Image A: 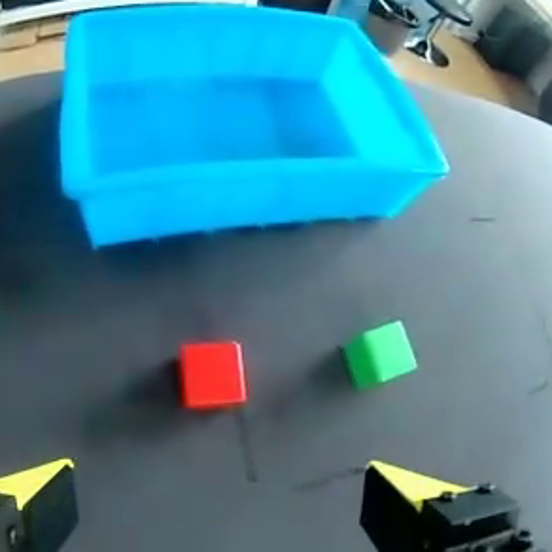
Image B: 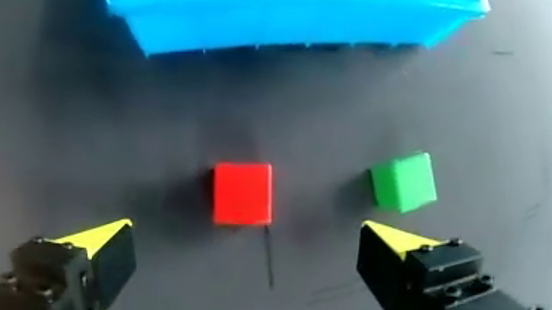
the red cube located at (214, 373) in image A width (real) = 3.3 cm
